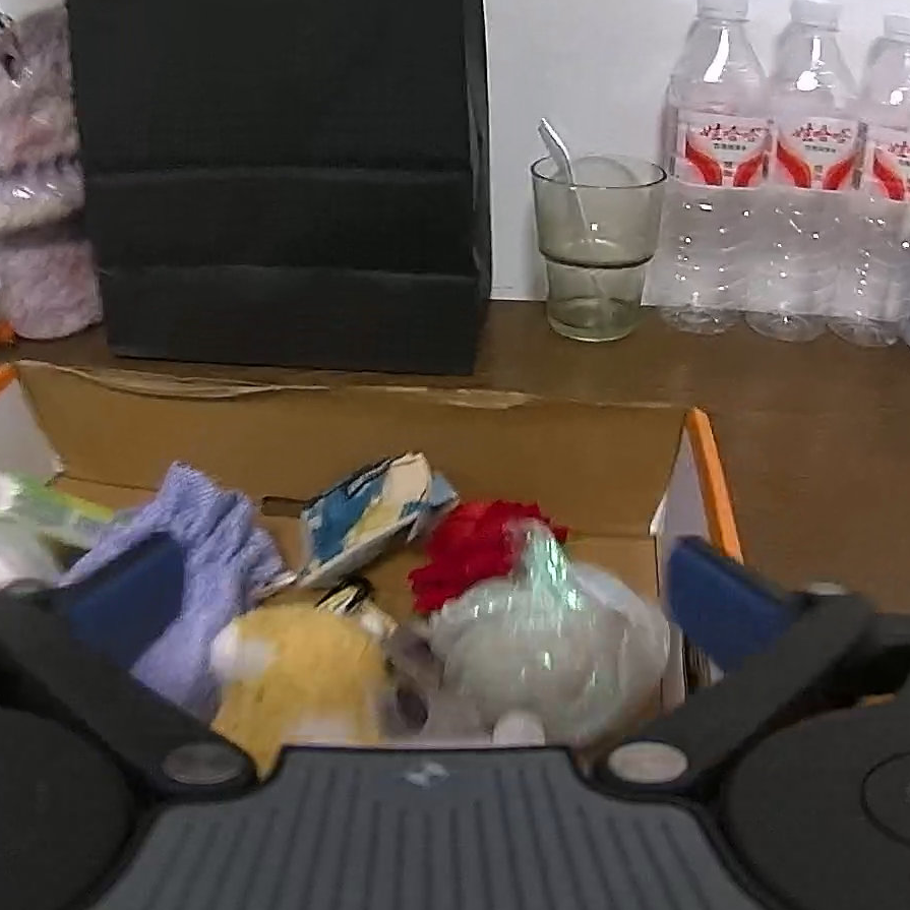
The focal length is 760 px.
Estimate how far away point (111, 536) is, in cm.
26.8
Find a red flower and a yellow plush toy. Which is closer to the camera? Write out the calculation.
Red flower: pixel (479, 544), depth ≈ 26.3 cm
Yellow plush toy: pixel (300, 676), depth ≈ 20.6 cm
Comparison: 20.6 < 26.3
Closer: yellow plush toy
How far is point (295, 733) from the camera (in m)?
0.185
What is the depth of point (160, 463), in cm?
35.7
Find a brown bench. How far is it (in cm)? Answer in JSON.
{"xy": [884, 442], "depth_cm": 37.6}
